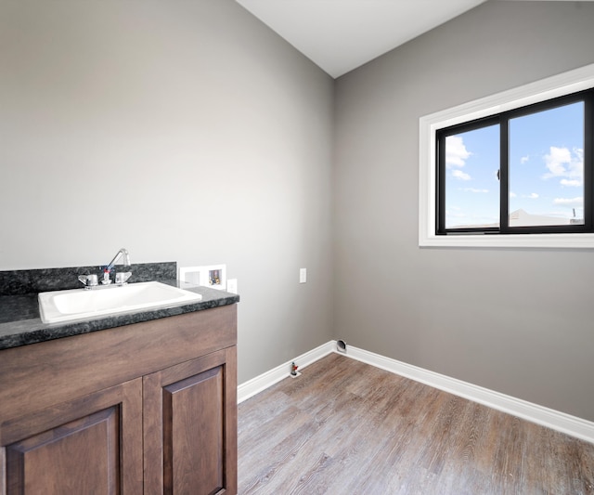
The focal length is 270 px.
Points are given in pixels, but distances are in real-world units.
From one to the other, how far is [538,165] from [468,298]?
3.19 ft

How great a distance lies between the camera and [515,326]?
5.65 ft

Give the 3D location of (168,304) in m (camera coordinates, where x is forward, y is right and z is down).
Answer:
(0.91, -0.43, 0.19)

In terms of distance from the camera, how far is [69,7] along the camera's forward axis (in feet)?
3.91

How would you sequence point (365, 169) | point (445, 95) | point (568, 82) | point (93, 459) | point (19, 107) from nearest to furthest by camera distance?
point (93, 459), point (19, 107), point (568, 82), point (445, 95), point (365, 169)

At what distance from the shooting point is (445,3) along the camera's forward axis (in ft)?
5.89

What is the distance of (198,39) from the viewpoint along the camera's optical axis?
1.62 m

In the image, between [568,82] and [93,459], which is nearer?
[93,459]

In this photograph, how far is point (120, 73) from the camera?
1336 millimetres

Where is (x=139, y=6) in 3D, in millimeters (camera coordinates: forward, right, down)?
(1393, -807, -1233)

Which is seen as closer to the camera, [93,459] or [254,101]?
[93,459]

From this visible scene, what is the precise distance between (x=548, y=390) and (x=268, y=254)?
1940 mm

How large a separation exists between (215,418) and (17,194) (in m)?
1.18

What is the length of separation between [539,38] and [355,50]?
122 centimetres

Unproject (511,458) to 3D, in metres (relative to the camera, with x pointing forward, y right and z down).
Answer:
(1.38, 1.09, 1.07)

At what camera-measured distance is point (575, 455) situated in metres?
1.39

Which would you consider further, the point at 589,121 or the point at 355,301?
the point at 355,301

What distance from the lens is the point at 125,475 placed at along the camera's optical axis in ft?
2.60

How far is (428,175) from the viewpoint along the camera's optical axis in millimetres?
2057

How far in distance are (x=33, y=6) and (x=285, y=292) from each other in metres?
2.00

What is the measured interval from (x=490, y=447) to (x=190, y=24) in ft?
9.45

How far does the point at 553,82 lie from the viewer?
156cm

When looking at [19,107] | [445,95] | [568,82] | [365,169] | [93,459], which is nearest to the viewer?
[93,459]
